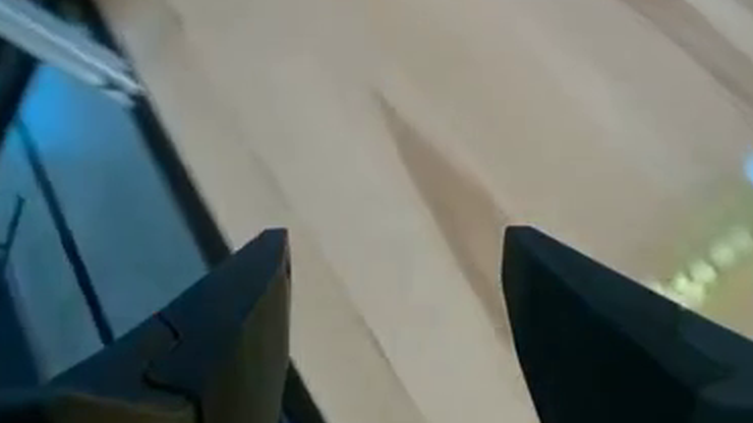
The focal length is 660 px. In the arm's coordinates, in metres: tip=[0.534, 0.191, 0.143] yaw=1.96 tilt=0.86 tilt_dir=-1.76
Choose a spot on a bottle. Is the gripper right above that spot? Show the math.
Bottle: at (741, 240)
Going straight down, the gripper lands at: (678, 221)
Error right in the image ≈ 0.016 m
Error up in the image ≈ -0.005 m
Image right, in the arm's axes = (cos(yaw), sin(yaw)) = (cos(1.96), sin(1.96)) = (-0.379, 0.925)
Image up, in the arm's axes = (-sin(yaw), cos(yaw)) = (-0.925, -0.379)
Move = error right · image right + error up · image up = 0.016 · (-0.379, 0.925) + (-0.005) · (-0.925, -0.379) = (-0.001, 0.017) m
Goal = tip + move = (0.534, 0.191) + (-0.001, 0.017) = (0.533, 0.208) m
Distance to move = √((-0.001)² + 0.017²) = 0.017 m
Lined up (within 0.02 m)? 0.017 < 0.02, so yes
